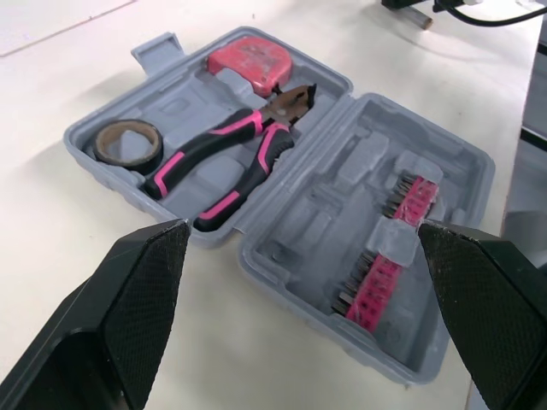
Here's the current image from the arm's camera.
In this picture, how far from the camera is the spot at (390, 267)? 0.189m.
the depth at the spot at (389, 241)? 0.200m.
Compute the depth of the spot at (471, 330) in camera coordinates. 0.076m.
Give an estimate of the distance between the spot at (237, 196) and the spot at (68, 208). 0.095m.
Give me the depth of the spot at (228, 248). 0.192m.
Let me know the depth of the spot at (402, 340). 0.180m.
Range to the spot at (68, 208)? 0.188m.
